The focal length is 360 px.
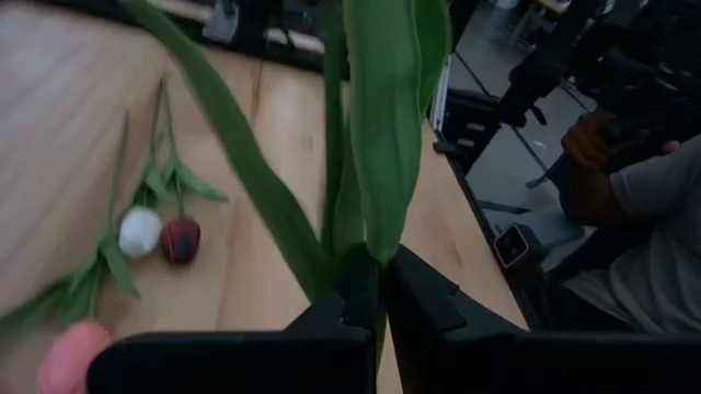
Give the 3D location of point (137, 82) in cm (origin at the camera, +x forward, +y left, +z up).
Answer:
(49.9, 30.5, 16.7)

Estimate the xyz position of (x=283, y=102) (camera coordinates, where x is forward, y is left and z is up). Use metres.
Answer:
(0.587, 0.115, 0.162)

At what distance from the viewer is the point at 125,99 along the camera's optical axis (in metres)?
0.466

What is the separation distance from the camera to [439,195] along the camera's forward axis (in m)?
0.538

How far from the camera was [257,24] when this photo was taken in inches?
25.40

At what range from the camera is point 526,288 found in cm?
43.3

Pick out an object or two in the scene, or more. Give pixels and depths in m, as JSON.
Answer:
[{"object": "person", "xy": [646, 219], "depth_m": 0.675}]

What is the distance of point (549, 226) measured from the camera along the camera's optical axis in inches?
31.00

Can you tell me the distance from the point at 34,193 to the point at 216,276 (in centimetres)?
18.8

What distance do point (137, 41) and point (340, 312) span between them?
683mm

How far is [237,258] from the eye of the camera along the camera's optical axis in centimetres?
35.0

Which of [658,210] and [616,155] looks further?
[658,210]

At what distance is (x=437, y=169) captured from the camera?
23.27 inches

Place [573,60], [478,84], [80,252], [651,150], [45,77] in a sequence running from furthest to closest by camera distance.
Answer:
1. [478,84]
2. [573,60]
3. [651,150]
4. [45,77]
5. [80,252]

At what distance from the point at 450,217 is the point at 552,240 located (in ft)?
1.341

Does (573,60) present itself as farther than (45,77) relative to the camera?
Yes

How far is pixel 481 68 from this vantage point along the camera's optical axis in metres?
4.069

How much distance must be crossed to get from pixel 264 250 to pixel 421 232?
205 millimetres
